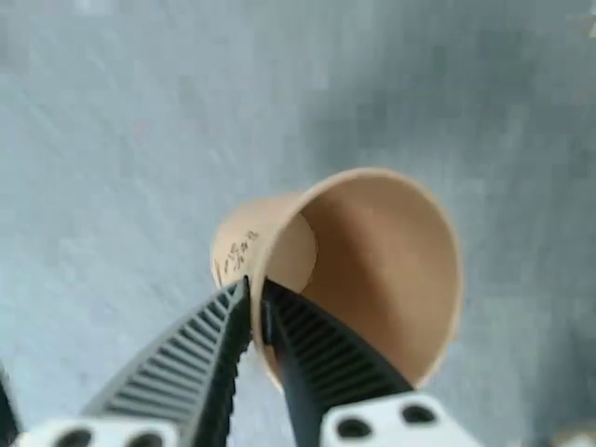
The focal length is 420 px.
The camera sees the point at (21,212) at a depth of 0.379 m.
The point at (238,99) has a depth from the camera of 0.318 m.
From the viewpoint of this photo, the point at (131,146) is 0.344 m away.
